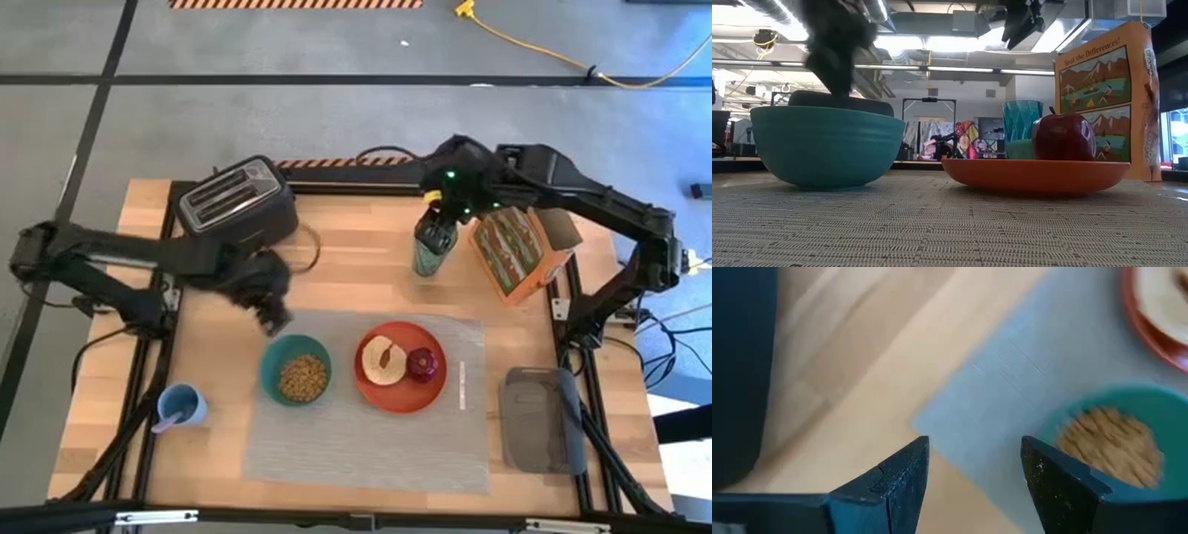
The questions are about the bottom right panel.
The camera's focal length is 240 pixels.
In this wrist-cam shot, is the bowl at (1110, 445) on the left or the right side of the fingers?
right
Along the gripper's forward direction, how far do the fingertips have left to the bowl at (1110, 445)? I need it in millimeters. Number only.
85
